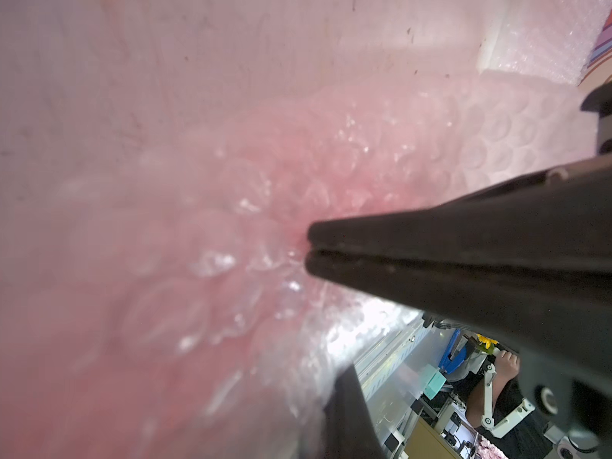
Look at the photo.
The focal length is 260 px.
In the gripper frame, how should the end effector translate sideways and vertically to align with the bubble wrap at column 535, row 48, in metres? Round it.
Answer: 0.19 m right; 0.12 m up.
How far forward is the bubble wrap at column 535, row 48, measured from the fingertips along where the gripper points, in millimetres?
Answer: 221 mm.
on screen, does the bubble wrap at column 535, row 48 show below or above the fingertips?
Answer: Above.
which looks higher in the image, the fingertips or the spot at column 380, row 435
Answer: The fingertips.
